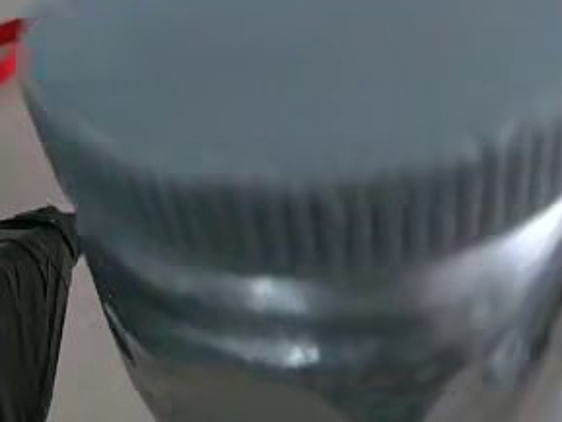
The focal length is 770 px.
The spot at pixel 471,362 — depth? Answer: approx. 73 mm
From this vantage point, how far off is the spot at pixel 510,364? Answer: approx. 78 mm
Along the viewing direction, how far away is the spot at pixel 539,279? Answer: approx. 76 mm
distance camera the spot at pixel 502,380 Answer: approx. 77 mm
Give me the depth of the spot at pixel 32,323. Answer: approx. 80 mm
